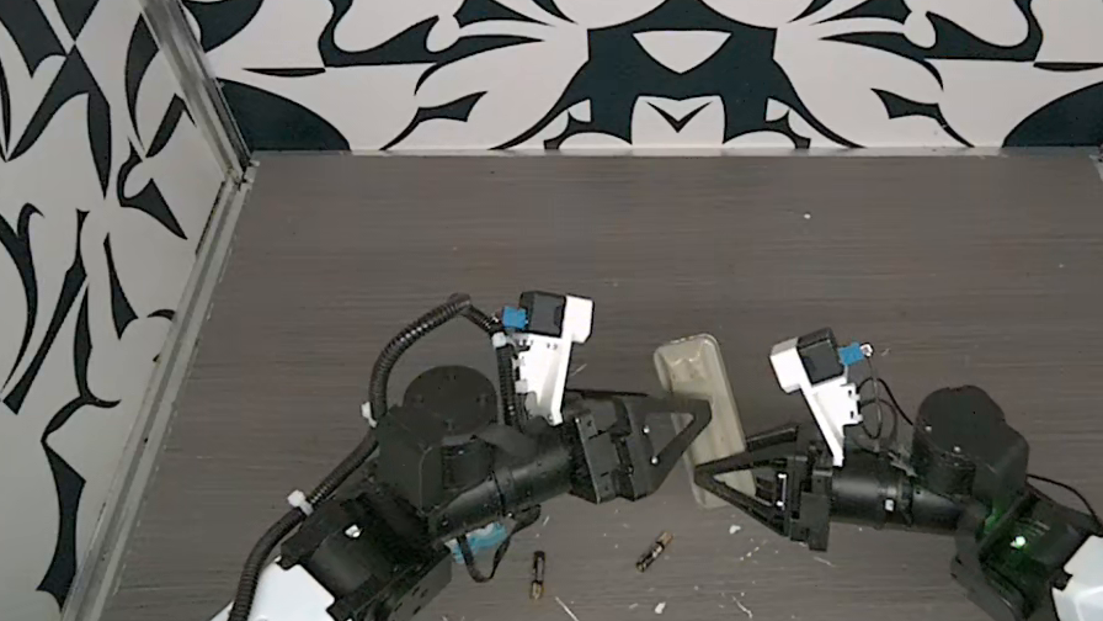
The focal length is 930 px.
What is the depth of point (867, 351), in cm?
66.8
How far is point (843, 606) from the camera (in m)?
0.869
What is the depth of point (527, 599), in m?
0.868
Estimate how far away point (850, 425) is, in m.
0.681
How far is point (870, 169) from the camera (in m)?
1.253
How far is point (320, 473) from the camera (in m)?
0.599
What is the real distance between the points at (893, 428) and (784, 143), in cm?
67.0
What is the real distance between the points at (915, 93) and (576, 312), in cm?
72.2
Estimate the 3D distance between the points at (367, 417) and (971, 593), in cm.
41.3
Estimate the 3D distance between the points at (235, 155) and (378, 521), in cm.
81.3
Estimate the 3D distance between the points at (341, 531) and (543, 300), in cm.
19.7
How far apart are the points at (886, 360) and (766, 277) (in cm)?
17.0
